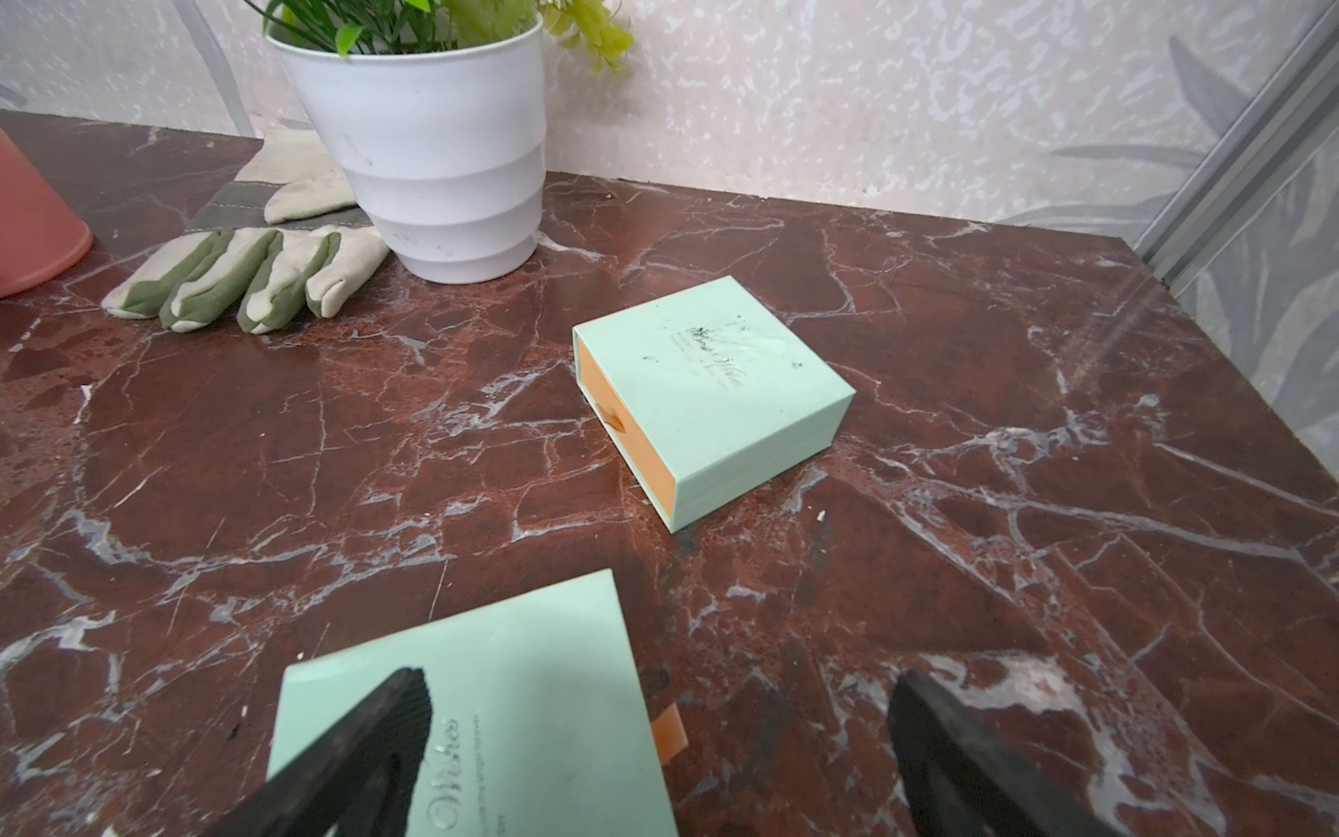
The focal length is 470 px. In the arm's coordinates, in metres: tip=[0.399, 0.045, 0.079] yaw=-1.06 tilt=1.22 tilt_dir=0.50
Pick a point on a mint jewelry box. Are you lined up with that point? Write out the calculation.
Mint jewelry box: pixel (718, 402)
Going straight down, the gripper lands at: (653, 733)
Gap right in the picture ≈ 0.025 m
Gap up in the picture ≈ 0.110 m
Picture right, in the arm's axes = (cos(yaw), sin(yaw)) = (cos(-1.06), sin(-1.06)) = (0.489, -0.872)
Picture up, in the arm's axes = (-sin(yaw), cos(yaw)) = (0.872, 0.489)
Move = gap right × picture right + gap up × picture up = 0.025 × (0.489, -0.872) + 0.110 × (0.872, 0.489) = (0.108, 0.032) m
New position = tip + move = (0.399, 0.045) + (0.108, 0.032) = (0.507, 0.077) m
Length of the move = √(0.108² + 0.032²) = 0.113 m
Lined up (within 0.02 m)? 0.113 ≥ 0.02, so no
